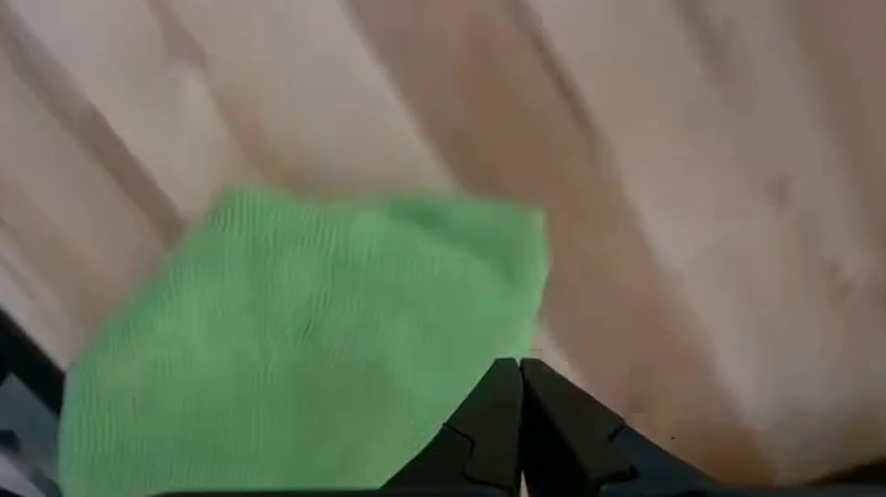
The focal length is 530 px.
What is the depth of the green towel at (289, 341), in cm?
16.6
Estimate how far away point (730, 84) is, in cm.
14.5
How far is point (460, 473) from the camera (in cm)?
6.1
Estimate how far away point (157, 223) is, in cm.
18.5
